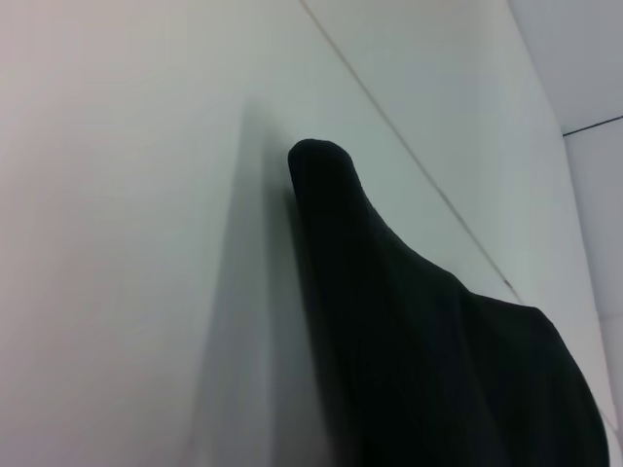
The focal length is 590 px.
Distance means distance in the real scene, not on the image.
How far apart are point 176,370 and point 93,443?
3.3 centimetres

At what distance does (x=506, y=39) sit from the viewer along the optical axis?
0.84 metres

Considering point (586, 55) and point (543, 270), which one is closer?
point (543, 270)

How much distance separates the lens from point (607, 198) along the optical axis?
3.320 feet

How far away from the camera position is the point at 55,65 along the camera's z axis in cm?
16.3

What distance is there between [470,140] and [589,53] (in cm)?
57.5

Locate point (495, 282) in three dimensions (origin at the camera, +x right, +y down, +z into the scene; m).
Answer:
(0.157, 0.037, 0.488)

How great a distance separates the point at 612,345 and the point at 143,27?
903mm

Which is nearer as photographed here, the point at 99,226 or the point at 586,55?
the point at 99,226

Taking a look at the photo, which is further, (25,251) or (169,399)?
(169,399)

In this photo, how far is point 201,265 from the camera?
0.624ft

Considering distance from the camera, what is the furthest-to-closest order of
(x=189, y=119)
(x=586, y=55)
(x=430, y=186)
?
(x=586, y=55) → (x=430, y=186) → (x=189, y=119)

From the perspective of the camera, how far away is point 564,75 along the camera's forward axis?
1.01 m

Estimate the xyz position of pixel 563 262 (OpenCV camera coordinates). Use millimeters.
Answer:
(340, 33, 786)

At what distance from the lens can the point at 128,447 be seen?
150mm

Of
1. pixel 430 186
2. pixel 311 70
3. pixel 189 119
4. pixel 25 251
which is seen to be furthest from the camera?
pixel 430 186

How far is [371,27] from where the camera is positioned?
1.267 ft

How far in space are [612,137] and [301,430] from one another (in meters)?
1.03

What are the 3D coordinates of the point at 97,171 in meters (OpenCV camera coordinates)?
(-0.058, -0.018, 0.166)

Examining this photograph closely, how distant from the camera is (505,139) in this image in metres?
0.66

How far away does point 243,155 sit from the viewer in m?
0.23

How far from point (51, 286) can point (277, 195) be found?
11.2 centimetres
